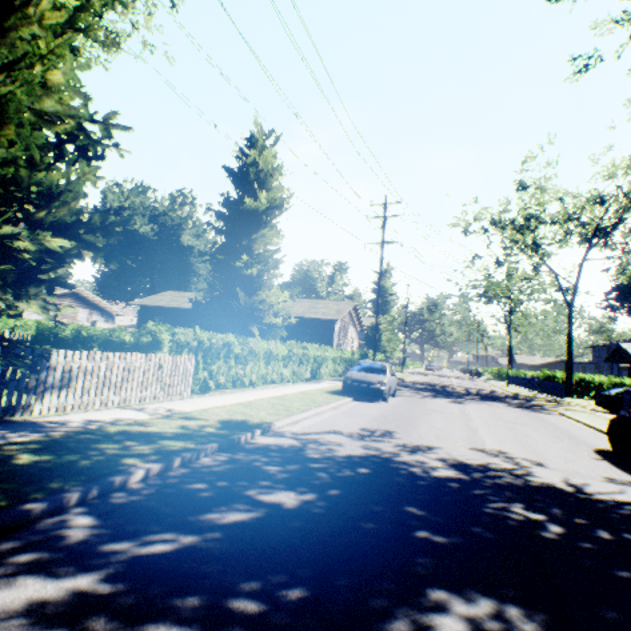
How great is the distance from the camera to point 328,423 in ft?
37.4

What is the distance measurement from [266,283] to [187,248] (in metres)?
25.0

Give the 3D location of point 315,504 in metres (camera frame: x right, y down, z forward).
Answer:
(-0.04, 2.25, 5.27)

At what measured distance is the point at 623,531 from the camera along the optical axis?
5.87m

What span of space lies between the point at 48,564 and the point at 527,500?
6.15 meters

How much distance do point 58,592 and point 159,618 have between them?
754mm

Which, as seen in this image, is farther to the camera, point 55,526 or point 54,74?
point 54,74

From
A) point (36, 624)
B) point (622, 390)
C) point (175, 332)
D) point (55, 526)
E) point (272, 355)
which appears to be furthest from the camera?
point (622, 390)

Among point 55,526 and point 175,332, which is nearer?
point 55,526

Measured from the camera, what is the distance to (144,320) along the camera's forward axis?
135 ft

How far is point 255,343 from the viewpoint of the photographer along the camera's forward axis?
17.4 m

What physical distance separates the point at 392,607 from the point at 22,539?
304 centimetres

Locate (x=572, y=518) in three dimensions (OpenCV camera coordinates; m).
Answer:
(3.29, 2.61, 6.11)

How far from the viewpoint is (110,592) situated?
2.96 m

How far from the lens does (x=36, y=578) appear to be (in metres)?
2.98

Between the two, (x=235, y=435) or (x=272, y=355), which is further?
(x=272, y=355)

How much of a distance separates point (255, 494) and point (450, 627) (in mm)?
2701

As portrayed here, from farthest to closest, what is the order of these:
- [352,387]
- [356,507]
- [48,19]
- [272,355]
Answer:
1. [272,355]
2. [352,387]
3. [48,19]
4. [356,507]

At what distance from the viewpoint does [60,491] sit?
167 inches

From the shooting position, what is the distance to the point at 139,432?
7178 millimetres

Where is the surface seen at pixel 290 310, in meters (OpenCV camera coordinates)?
(-2.38, -0.55, 36.96)

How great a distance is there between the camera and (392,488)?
6.35 metres

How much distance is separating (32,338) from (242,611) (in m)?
12.8
